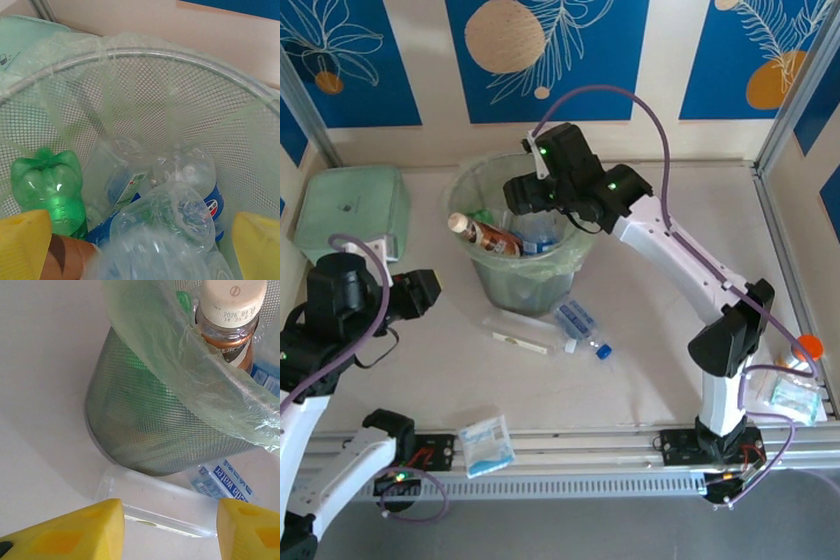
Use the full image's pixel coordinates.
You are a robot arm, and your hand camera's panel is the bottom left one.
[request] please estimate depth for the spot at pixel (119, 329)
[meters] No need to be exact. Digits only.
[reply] 0.20
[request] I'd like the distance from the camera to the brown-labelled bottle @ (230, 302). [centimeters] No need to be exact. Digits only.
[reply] 12
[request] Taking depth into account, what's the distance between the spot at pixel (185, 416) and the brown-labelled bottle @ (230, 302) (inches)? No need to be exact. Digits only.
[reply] 5
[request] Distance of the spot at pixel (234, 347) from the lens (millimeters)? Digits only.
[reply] 156
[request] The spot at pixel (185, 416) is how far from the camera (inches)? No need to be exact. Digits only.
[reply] 9
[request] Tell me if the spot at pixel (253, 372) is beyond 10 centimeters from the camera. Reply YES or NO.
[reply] YES
